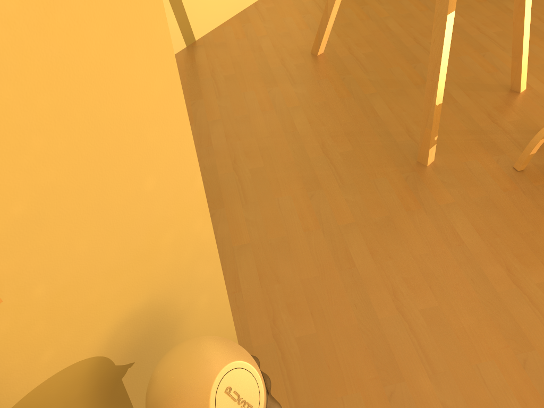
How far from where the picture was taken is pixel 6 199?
59cm

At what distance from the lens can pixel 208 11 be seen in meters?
2.85

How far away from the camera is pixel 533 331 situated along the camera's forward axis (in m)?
1.37

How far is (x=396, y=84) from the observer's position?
7.75 feet

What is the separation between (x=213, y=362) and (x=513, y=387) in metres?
0.91

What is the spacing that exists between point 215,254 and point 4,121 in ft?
1.99

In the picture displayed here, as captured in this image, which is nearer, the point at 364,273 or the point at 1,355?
the point at 1,355

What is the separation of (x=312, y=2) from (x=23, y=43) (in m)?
2.90

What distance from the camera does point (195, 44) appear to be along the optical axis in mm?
2806

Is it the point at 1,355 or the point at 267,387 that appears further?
the point at 267,387

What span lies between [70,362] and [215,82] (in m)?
1.91

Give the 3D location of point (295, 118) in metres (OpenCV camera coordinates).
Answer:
(0.11, -0.40, 2.21)

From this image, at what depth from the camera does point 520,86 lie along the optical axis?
222cm

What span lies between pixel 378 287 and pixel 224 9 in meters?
2.18

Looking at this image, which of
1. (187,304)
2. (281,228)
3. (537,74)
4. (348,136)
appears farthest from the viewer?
(537,74)

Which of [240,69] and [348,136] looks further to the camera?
[240,69]

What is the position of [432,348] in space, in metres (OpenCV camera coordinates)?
(0.46, 0.41, 1.35)

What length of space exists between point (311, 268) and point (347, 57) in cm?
147

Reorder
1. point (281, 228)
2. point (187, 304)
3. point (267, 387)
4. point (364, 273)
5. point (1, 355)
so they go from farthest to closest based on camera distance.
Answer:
1. point (281, 228)
2. point (364, 273)
3. point (187, 304)
4. point (267, 387)
5. point (1, 355)

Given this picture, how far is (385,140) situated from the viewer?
6.71 feet

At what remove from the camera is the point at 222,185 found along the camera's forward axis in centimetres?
190

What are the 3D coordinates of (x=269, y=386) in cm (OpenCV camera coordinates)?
(-1, 35, 91)

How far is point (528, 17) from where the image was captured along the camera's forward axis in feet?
6.61
